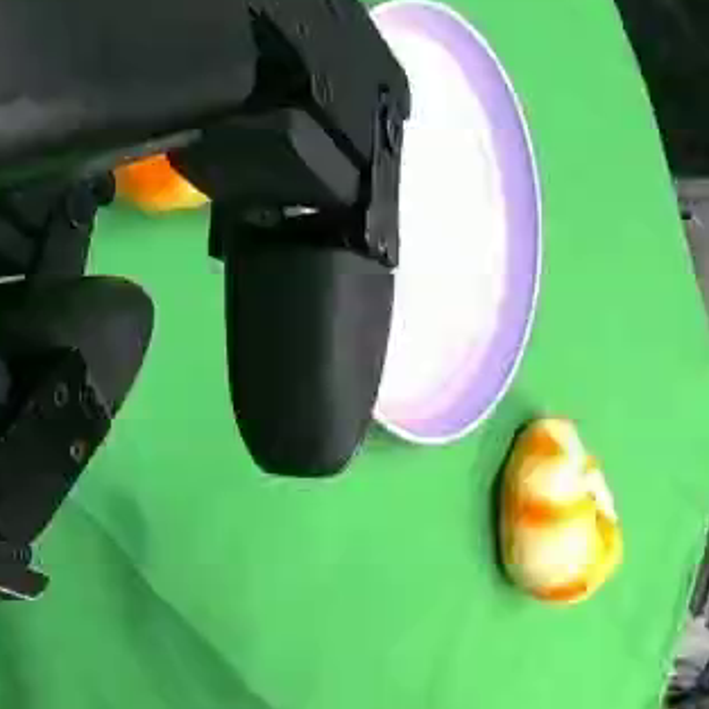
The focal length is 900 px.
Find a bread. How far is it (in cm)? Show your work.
Location: (558, 513)
Opposite edges: (559, 417), (559, 603)
Size in the image = 603 - 417 = 186 px
Actual size ≈ 10.2 cm
Distance from the camera = focal length · actual size / size in the image = 900 · 10.2 / 186 = 49.4 cm
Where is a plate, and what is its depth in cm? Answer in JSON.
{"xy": [467, 234], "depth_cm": 45.5}
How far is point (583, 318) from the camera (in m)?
0.579
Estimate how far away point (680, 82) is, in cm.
99.2
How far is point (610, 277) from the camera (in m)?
0.616
